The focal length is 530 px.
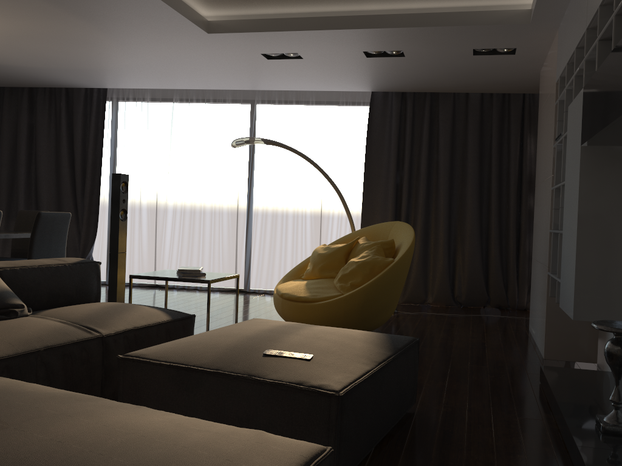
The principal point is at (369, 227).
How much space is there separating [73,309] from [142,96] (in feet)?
15.7

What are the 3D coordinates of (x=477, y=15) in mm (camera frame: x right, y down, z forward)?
(809, -1597, 4017)

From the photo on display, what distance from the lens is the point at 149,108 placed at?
23.0 feet

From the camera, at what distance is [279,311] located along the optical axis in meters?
4.54

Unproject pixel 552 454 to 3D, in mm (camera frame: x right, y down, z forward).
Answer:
(804, 1002, 2356)

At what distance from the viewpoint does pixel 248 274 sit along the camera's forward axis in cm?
691

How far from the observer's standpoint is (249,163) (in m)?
6.92

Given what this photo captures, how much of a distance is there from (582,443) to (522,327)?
312 cm

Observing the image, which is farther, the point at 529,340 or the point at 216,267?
the point at 216,267

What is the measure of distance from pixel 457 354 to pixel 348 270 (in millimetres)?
1083

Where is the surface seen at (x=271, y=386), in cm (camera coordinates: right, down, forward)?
(-37, 60, 200)

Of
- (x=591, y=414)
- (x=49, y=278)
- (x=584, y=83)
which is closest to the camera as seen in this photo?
(x=591, y=414)

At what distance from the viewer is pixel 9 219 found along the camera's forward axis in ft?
22.8

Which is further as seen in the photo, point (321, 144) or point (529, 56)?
point (321, 144)

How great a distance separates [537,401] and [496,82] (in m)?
3.59

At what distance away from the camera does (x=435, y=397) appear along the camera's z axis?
3061 millimetres

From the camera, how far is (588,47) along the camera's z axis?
115 inches

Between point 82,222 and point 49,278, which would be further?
point 82,222

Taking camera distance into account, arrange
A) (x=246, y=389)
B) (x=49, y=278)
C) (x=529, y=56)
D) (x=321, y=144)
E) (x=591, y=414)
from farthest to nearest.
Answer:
(x=321, y=144)
(x=529, y=56)
(x=49, y=278)
(x=591, y=414)
(x=246, y=389)

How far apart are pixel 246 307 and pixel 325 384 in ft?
13.2

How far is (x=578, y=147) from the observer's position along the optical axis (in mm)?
2994

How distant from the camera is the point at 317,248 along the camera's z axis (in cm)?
514

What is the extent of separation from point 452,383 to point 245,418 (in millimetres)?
1684
